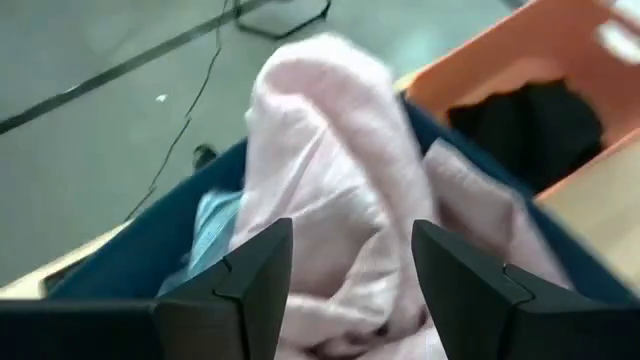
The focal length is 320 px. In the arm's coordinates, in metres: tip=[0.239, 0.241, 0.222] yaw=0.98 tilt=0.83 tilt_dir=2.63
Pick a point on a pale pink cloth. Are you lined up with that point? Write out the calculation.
Pale pink cloth: at (338, 176)
Where the gripper would land if it went straight down: (353, 278)
Gap right in the picture ≈ -0.006 m
Gap up in the picture ≈ 0.048 m
Picture right, in the arm's axes = (cos(yaw), sin(yaw)) = (cos(0.98), sin(0.98)) = (0.557, 0.830)
Picture up, in the arm's axes = (-sin(yaw), cos(yaw)) = (-0.830, 0.557)
Move = gap right × picture right + gap up × picture up = -0.006 × (0.557, 0.830) + 0.048 × (-0.830, 0.557) = (-0.043, 0.022) m
Goal = tip + move = (0.239, 0.241) + (-0.043, 0.022) = (0.196, 0.263) m
Distance to move = √((-0.043)² + 0.022²) = 0.048 m
Lined up (within 0.02 m)? 0.048 ≥ 0.02, so no
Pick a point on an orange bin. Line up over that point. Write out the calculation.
Orange bin: at (541, 46)
Where the gripper would land if it went straight down: (353, 278)
Gap right in the picture ≈ 0.205 m
Gap up in the picture ≈ 0.244 m
Picture right, in the arm's axes = (cos(yaw), sin(yaw)) = (cos(0.98), sin(0.98)) = (0.557, 0.830)
Picture up, in the arm's axes = (-sin(yaw), cos(yaw)) = (-0.830, 0.557)
Move = gap right × picture right + gap up × picture up = 0.205 × (0.557, 0.830) + 0.244 × (-0.830, 0.557) = (-0.088, 0.306) m
Goal = tip + move = (0.239, 0.241) + (-0.088, 0.306) = (0.151, 0.547) m
Distance to move = √((-0.088)² + 0.306²) = 0.318 m
Lined up to begin with (within 0.02 m)? 0.318 ≥ 0.02, so no
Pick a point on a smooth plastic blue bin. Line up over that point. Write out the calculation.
Smooth plastic blue bin: at (123, 273)
Where the gripper would land if it went straight down: (353, 278)
Gap right in the picture ≈ -0.158 m
Gap up in the picture ≈ 0.012 m
Picture right, in the arm's axes = (cos(yaw), sin(yaw)) = (cos(0.98), sin(0.98)) = (0.557, 0.830)
Picture up, in the arm's axes = (-sin(yaw), cos(yaw)) = (-0.830, 0.557)
Move = gap right × picture right + gap up × picture up = -0.158 × (0.557, 0.830) + 0.012 × (-0.830, 0.557) = (-0.098, -0.124) m
Goal = tip + move = (0.239, 0.241) + (-0.098, -0.124) = (0.141, 0.117) m
Distance to move = √((-0.098)² + (-0.124)²) = 0.158 m
Lined up to begin with (within 0.02 m)? 0.158 ≥ 0.02, so no
